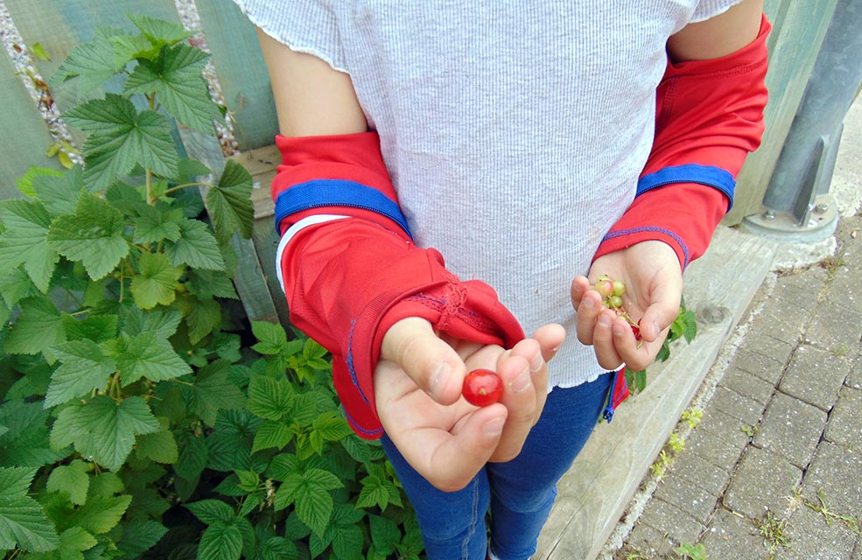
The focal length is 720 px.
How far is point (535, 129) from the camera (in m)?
0.591
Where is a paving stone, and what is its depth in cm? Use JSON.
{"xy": [761, 484], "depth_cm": 116.7}
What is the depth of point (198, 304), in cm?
82.7
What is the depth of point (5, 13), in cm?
73.9
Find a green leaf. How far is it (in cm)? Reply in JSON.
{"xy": [122, 140], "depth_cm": 68.3}
